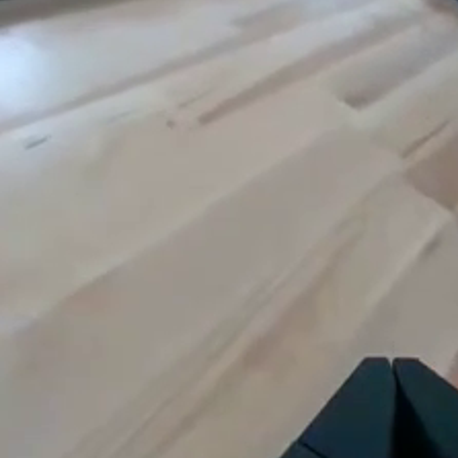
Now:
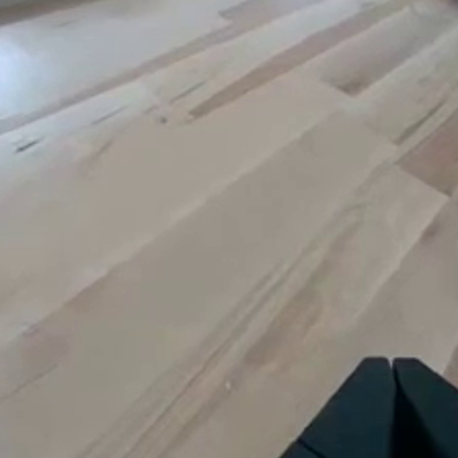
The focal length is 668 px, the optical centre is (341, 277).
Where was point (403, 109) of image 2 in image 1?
[410, 124]
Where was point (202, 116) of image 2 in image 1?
[210, 121]
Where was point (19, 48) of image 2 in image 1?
[32, 47]
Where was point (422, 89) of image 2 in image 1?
[429, 105]
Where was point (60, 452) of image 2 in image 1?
[53, 446]
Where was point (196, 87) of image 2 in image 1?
[205, 93]
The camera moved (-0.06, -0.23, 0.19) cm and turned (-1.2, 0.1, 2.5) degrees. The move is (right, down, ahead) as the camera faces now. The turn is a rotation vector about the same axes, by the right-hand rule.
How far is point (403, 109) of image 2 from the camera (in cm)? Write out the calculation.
Match in image 1: (410, 124)
Lens distortion: small
Corrected for the turn = (410, 124) rotated by (1.2, -0.1, -2.5) degrees = (402, 106)
Disparity in y = 106 - 109 = -3 px, too small to triangulate
Estimated depth: about 45.8 cm
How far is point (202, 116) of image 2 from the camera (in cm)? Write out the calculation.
Match in image 1: (210, 121)
Lens distortion: small
Corrected for the turn = (210, 121) rotated by (1.2, -0.1, -2.5) degrees = (201, 112)
Disparity in y = 112 - 116 = -4 px, too small to triangulate
Estimated depth: about 36.8 cm
